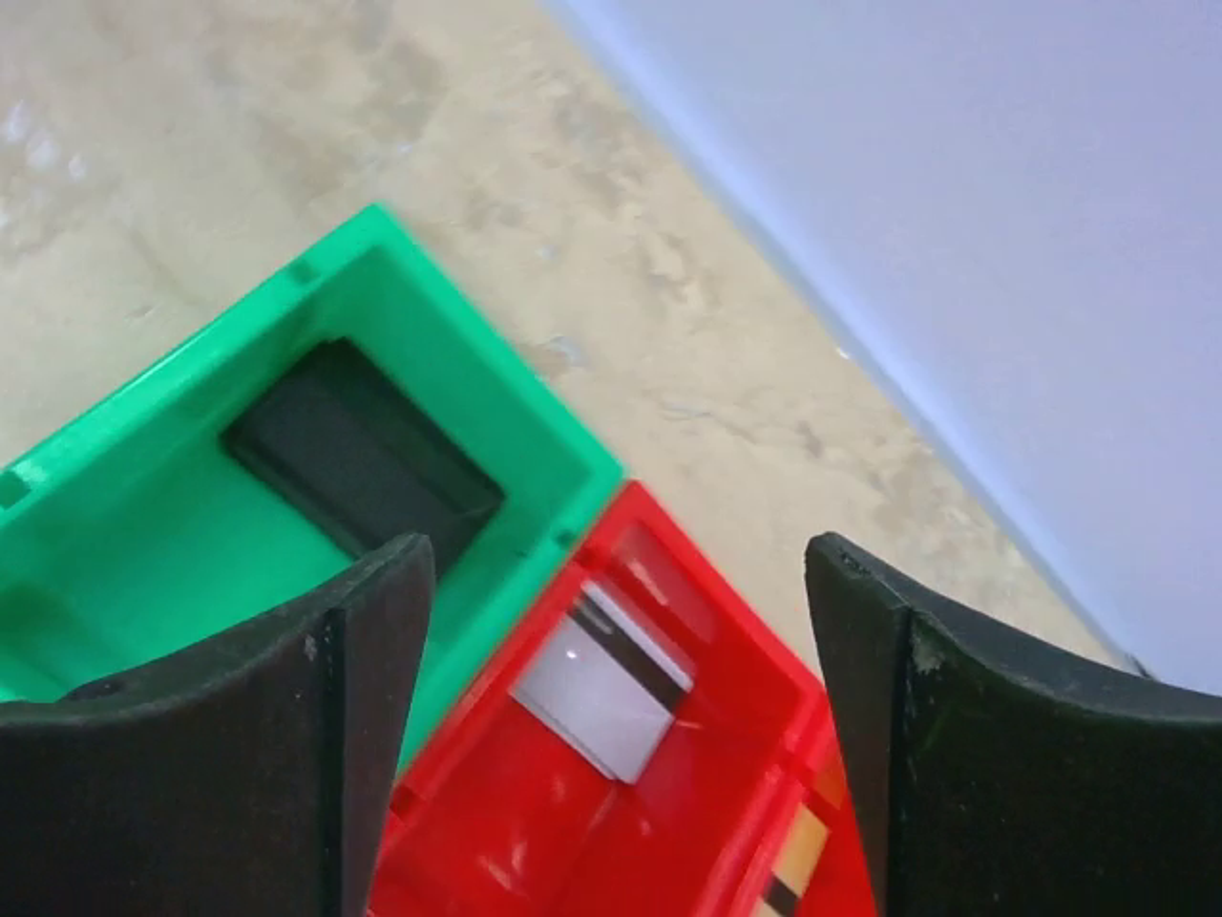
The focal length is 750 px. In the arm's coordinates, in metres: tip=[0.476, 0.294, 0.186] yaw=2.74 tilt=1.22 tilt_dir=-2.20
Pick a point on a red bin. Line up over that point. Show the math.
Red bin: pixel (480, 826)
Spot straight below the gripper: (391, 606)
Error right in the image ≈ 0.040 m
Error up in the image ≈ -0.081 m
Image right, in the arm's axes = (cos(yaw), sin(yaw)) = (cos(2.74), sin(2.74)) = (-0.920, 0.391)
Image up, in the arm's axes = (-sin(yaw), cos(yaw)) = (-0.391, -0.920)
Move = error right × image right + error up × image up = 0.040 × (-0.920, 0.391) + (-0.081) × (-0.391, -0.920) = (-0.005, 0.090) m
New position = tip + move = (0.476, 0.294) + (-0.005, 0.090) = (0.471, 0.384) m
Length of the move = √((-0.005)² + 0.090²) = 0.090 m
Lined up to begin with (within 0.02 m)? 0.090 ≥ 0.02, so no
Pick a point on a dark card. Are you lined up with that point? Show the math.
Dark card: pixel (363, 459)
Spot straight below the gripper: (391, 606)
Error right in the image ≈ -0.017 m
Error up in the image ≈ 0.053 m
Image right, in the arm's axes = (cos(yaw), sin(yaw)) = (cos(2.74), sin(2.74)) = (-0.920, 0.391)
Image up, in the arm's axes = (-sin(yaw), cos(yaw)) = (-0.391, -0.920)
Move = error right × image right + error up × image up = -0.017 × (-0.920, 0.391) + 0.053 × (-0.391, -0.920) = (-0.005, -0.055) m
New position = tip + move = (0.476, 0.294) + (-0.005, -0.055) = (0.471, 0.239) m
Length of the move = √((-0.005)² + (-0.055)²) = 0.055 m
Lined up (within 0.02 m)? 0.055 ≥ 0.02, so no
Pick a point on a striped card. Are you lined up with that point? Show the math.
Striped card: pixel (608, 690)
Spot straight below the gripper: (391, 606)
Error right in the image ≈ 0.092 m
Error up in the image ≈ -0.032 m
Image right, in the arm's axes = (cos(yaw), sin(yaw)) = (cos(2.74), sin(2.74)) = (-0.920, 0.391)
Image up, in the arm's axes = (-sin(yaw), cos(yaw)) = (-0.391, -0.920)
Move = error right × image right + error up × image up = 0.092 × (-0.920, 0.391) + (-0.032) × (-0.391, -0.920) = (-0.072, 0.065) m
New position = tip + move = (0.476, 0.294) + (-0.072, 0.065) = (0.404, 0.359) m
Length of the move = √((-0.072)² + 0.065²) = 0.097 m
Lined up (within 0.02 m)? 0.097 ≥ 0.02, so no
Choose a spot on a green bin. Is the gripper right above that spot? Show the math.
Green bin: pixel (533, 478)
Spot straight below the gripper: (391, 606)
Error right in the image ≈ 0.037 m
Error up in the image ≈ 0.045 m
Image right, in the arm's axes = (cos(yaw), sin(yaw)) = (cos(2.74), sin(2.74)) = (-0.920, 0.391)
Image up, in the arm's axes = (-sin(yaw), cos(yaw)) = (-0.391, -0.920)
Move = error right × image right + error up × image up = 0.037 × (-0.920, 0.391) + 0.045 × (-0.391, -0.920) = (-0.052, -0.027) m
New position = tip + move = (0.476, 0.294) + (-0.052, -0.027) = (0.424, 0.267) m
Length of the move = √((-0.052)² + (-0.027)²) = 0.059 m
Lined up (within 0.02 m)? 0.059 ≥ 0.02, so no
